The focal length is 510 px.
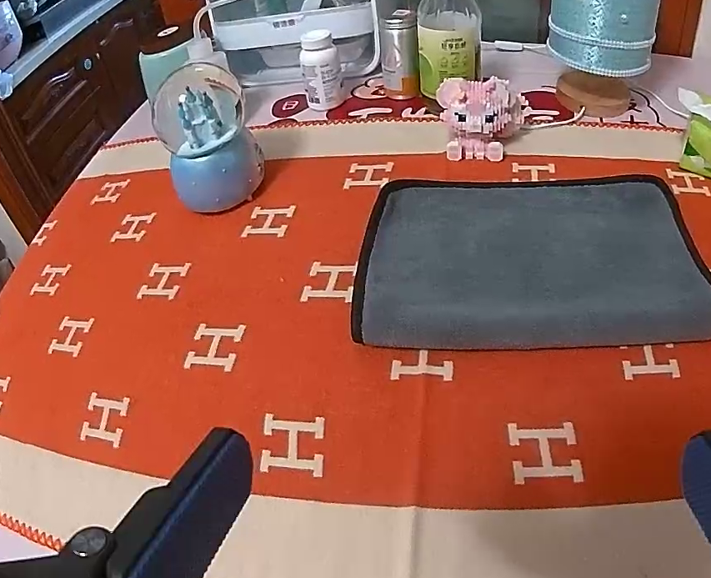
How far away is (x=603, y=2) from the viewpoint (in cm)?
44.3

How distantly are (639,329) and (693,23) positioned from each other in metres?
0.641

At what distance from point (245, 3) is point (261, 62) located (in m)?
0.102

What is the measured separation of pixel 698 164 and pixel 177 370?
1.822 feet

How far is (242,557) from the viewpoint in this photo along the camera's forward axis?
0.302 meters

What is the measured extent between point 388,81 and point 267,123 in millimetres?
167

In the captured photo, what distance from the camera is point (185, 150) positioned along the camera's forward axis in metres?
0.489

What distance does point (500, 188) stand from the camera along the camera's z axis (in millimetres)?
475

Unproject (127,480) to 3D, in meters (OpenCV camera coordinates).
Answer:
(-0.182, 0.143, 0.350)

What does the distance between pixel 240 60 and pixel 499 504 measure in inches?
27.13

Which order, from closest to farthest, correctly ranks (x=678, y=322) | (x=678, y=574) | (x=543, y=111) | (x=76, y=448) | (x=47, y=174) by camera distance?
1. (x=678, y=574)
2. (x=678, y=322)
3. (x=76, y=448)
4. (x=543, y=111)
5. (x=47, y=174)

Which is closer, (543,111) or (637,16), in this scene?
(637,16)

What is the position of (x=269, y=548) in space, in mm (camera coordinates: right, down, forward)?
(-63, 167, 303)

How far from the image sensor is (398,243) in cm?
44.2

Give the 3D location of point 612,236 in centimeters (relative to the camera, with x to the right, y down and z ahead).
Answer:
(22.4, -4.7, 41.0)

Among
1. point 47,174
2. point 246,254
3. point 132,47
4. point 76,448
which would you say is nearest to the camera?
point 76,448

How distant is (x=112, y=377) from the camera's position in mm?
416

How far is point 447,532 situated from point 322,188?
1.191 feet

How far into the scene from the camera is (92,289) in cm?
49.6

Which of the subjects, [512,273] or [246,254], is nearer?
[512,273]

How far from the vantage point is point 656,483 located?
277 millimetres

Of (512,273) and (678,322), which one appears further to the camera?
(512,273)

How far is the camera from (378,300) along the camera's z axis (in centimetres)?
38.3
